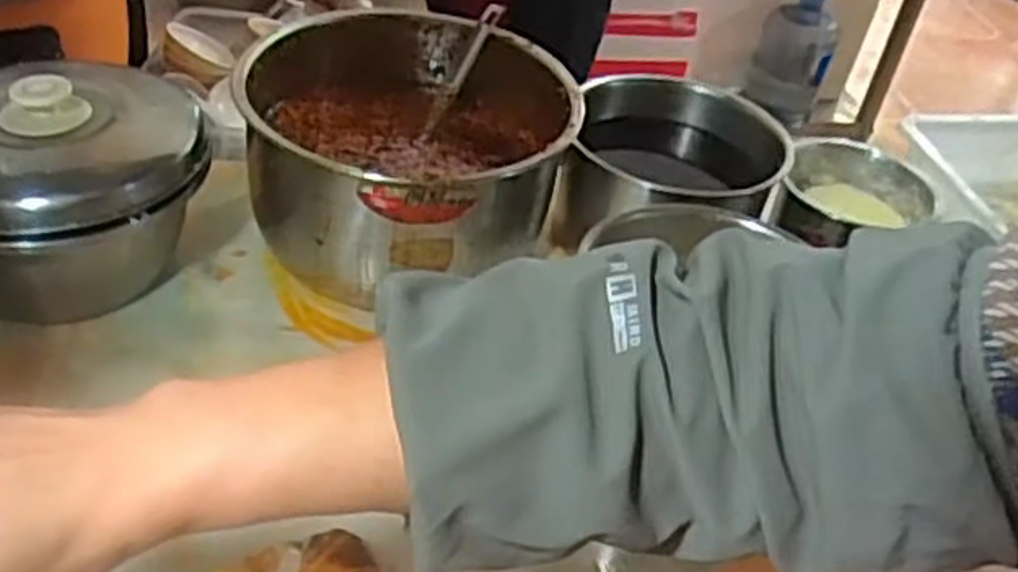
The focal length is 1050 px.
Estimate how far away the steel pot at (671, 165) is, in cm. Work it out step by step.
Edge pixels: (562, 173), (791, 137)
Actual span ≈ 21.0 cm
Span in the image = √((791 − 562)² + (173 − 137)²) = 232 px
Distance from the camera = focal length × actual span ÷ span in the image = 1050 × 21.0 ÷ 232 = 95.0 cm
